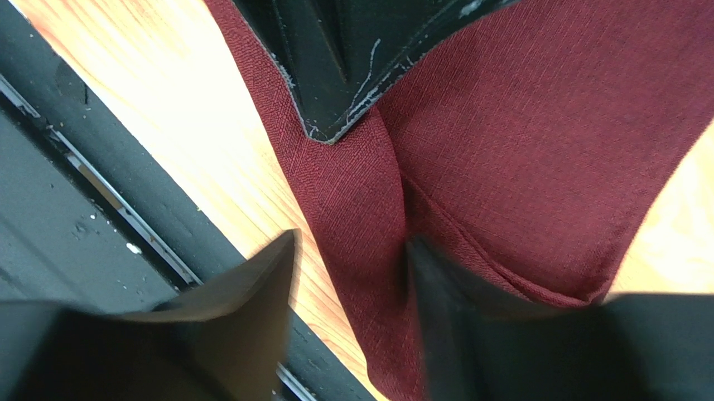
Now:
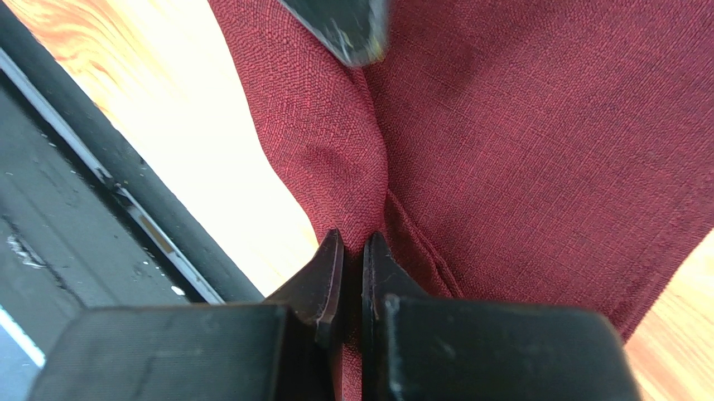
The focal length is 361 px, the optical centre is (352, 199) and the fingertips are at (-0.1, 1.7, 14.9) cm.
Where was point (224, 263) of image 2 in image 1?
[187, 219]
